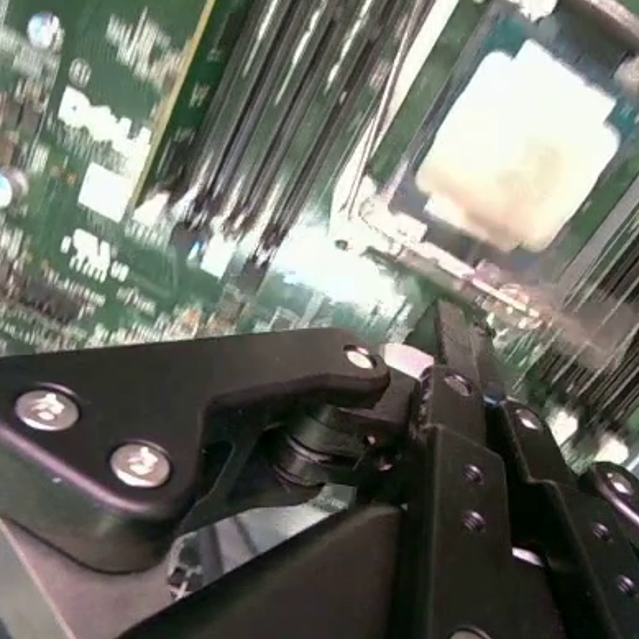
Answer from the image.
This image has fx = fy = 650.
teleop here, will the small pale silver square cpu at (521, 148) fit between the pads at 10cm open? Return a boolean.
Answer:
True
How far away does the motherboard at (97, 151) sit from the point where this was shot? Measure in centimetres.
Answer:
18.4
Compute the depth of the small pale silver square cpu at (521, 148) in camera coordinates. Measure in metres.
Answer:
0.173
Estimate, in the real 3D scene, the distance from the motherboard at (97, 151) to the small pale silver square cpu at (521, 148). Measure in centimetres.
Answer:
11.9
